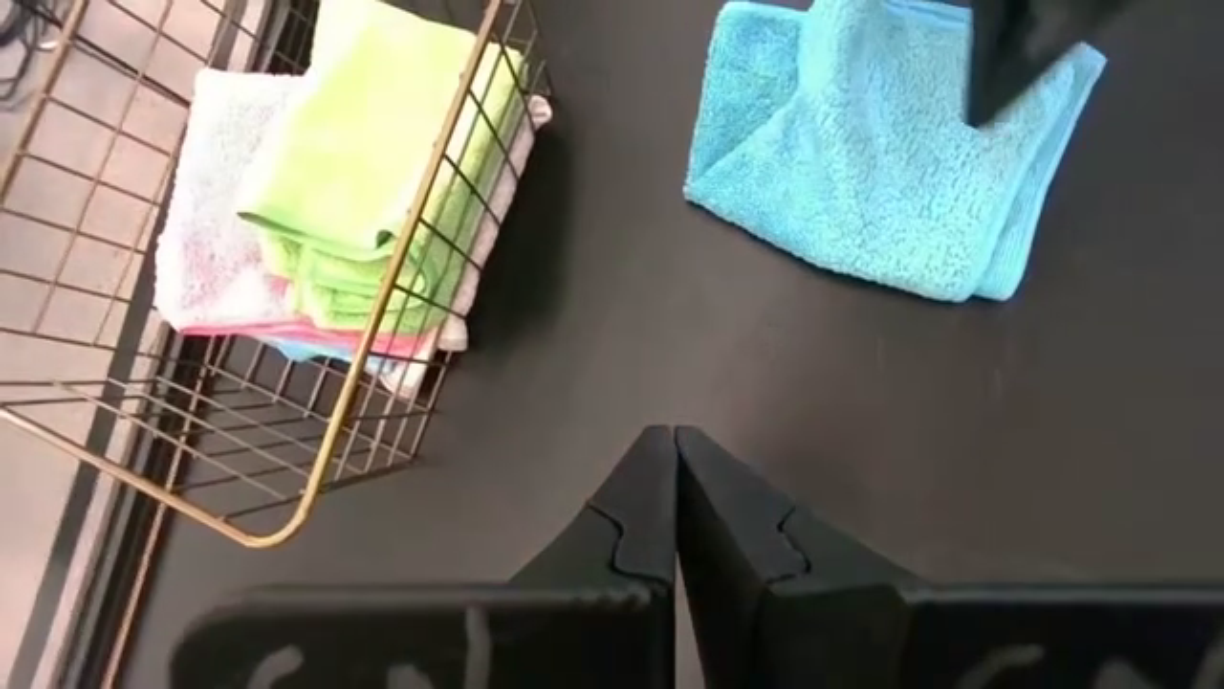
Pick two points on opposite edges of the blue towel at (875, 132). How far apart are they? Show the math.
Physical size ≈ 17.6 cm
Opposite edges: (706, 82), (1049, 184)
Apparent size = sqrt((1049 - 706)^2 + (184 - 82)^2) = 358 px
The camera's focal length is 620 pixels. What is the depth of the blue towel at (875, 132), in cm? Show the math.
Distance from the camera = focal length * physical size / apparent size = 620 * 17.6 / 358 = 30.5 cm
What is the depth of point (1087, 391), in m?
0.282
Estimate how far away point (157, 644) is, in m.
0.380
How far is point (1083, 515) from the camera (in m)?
0.275
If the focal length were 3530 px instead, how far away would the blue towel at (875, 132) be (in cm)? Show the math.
Distance from the camera = focal length * physical size / apparent size = 3530 * 17.6 / 358 = 173.5 cm
